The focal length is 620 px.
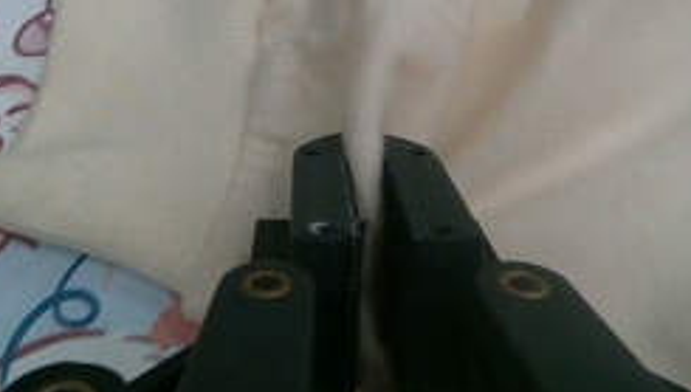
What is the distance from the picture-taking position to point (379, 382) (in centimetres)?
8.2

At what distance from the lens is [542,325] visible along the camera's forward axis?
64 millimetres

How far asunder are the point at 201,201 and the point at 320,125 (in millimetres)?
22

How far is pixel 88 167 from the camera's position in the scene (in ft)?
0.306

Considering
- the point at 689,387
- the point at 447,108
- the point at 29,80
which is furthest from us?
the point at 29,80

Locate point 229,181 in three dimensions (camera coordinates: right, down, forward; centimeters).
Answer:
(-1.8, -0.2, 9.5)

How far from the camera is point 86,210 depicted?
0.295 ft

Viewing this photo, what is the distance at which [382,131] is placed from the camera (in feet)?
0.318

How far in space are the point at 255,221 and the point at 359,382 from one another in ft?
0.088

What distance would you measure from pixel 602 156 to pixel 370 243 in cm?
4.0

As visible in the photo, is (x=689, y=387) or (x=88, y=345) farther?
(x=88, y=345)

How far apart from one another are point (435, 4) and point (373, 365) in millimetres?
67

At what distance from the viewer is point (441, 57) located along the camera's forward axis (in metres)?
0.107

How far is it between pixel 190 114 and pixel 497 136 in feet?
0.166

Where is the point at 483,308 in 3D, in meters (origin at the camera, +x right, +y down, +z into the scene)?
(0.015, 0.012, 0.067)

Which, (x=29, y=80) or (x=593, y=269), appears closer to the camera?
(x=593, y=269)

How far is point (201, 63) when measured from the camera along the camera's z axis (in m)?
0.110

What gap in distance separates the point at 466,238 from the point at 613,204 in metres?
0.033

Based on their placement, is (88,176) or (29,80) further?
(29,80)

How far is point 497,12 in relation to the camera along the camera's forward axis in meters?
0.122

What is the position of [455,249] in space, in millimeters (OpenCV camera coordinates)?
(13, 6, 73)

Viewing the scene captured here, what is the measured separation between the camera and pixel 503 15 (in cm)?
12.1

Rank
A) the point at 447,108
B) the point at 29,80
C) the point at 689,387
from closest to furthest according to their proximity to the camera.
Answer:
1. the point at 689,387
2. the point at 447,108
3. the point at 29,80
